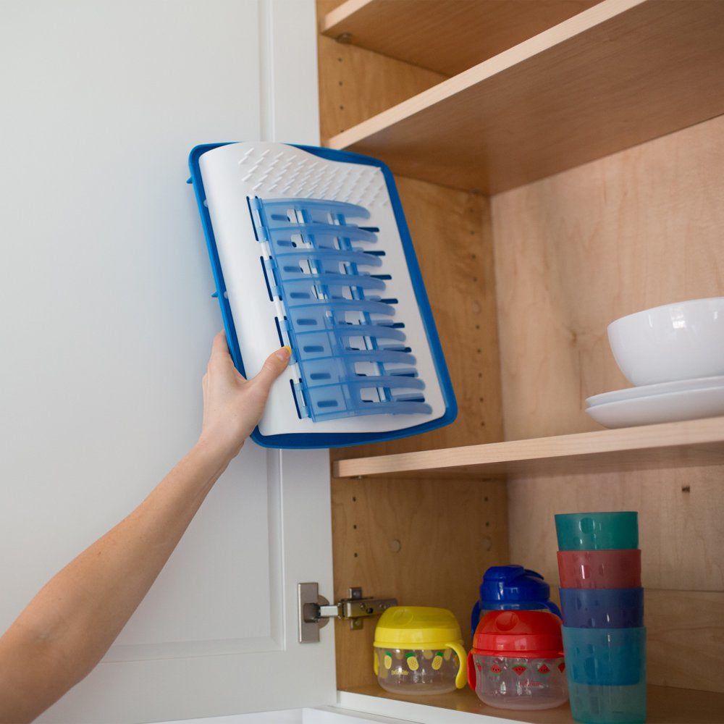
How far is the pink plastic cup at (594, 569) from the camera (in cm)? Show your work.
Endpoints: (558, 570), (641, 569)
Physical size ≈ 8.4 cm
Size in pixels = sqrt((641 - 558)^2 + (570 - 569)^2) = 83 px
Focal length ≈ 890 px
Distance = focal length * physical size / size in pixels = 890 * 8.4 / 83 = 90.1 cm
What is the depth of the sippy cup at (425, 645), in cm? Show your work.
Endpoints: (373, 650), (466, 651)
Physical size ≈ 11.9 cm
Size in pixels = sqrt((466 - 373)^2 + (651 - 650)^2) = 93 px
Distance = focal length * physical size / size in pixels = 890 * 11.9 / 93 = 113.9 cm
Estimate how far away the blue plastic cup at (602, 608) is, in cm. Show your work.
Endpoints: (561, 608), (644, 608)
Physical size ≈ 8.4 cm
Size in pixels = 644 - 561 = 83 px
Distance = focal length * physical size / size in pixels = 890 * 8.4 / 83 = 90.1 cm
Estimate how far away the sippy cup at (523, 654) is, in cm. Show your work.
Endpoints: (467, 662), (565, 662)
Physical size ≈ 11.3 cm
Size in pixels = 565 - 467 = 98 px
Distance = focal length * physical size / size in pixels = 890 * 11.3 / 98 = 102.6 cm
